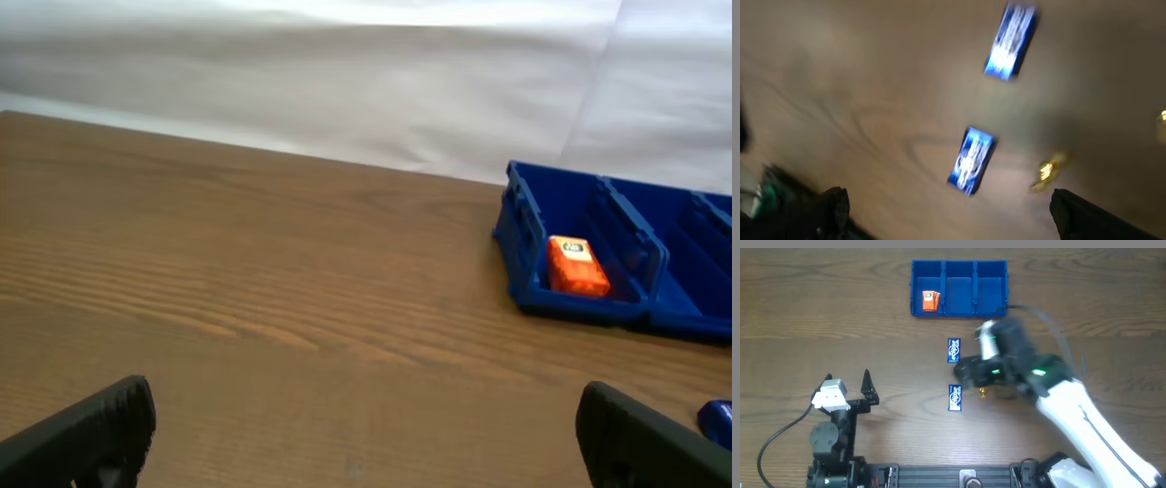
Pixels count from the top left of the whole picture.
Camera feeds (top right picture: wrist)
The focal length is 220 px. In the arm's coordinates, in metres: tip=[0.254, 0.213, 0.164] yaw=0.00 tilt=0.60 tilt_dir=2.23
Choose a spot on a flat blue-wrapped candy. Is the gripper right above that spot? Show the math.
Flat blue-wrapped candy: pixel (971, 160)
Where the gripper would land: (1010, 143)
Gap right in the picture ~ -0.041 m
Gap up in the picture ~ -0.021 m
Picture right, in the arm's axes = (cos(yaw), sin(yaw)) = (cos(0.00), sin(0.00)) = (1.000, 0.000)
Picture up, in the arm's axes = (-sin(yaw), cos(yaw)) = (0.000, 1.000)
Move = gap right * picture right + gap up * picture up = -0.041 * (1.000, 0.000) + (-0.021) * (0.000, 1.000) = (-0.041, -0.021) m
New position = tip + move = (0.254, 0.213) + (-0.041, -0.021) = (0.213, 0.192) m
Length of the move = sqrt((-0.041)**2 + (-0.021)**2) = 0.046 m
Lined up (within 0.02 m)? 0.046 >= 0.02, so no
